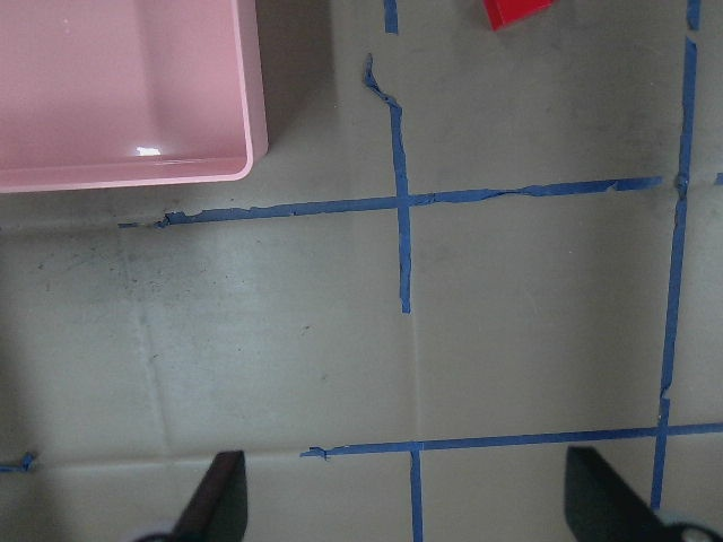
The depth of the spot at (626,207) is 45.1 centimetres.
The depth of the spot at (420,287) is 47.2 centimetres.
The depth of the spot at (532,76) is 42.6 centimetres.
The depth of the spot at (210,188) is 45.3 centimetres.
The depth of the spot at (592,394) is 49.6 centimetres.
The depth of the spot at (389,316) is 48.0 centimetres.
